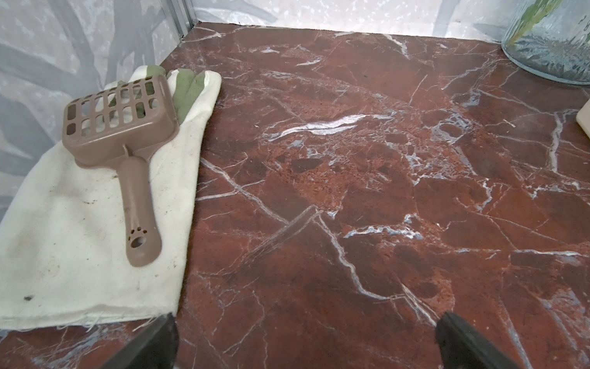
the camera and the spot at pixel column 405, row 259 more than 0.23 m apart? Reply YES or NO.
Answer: NO
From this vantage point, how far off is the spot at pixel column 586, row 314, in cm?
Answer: ~15 cm
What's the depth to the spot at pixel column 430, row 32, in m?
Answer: ~0.36 m
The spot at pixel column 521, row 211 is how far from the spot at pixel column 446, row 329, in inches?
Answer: ~6 in
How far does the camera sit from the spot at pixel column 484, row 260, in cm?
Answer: ~17 cm
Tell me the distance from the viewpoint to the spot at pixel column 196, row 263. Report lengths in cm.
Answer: ~18 cm
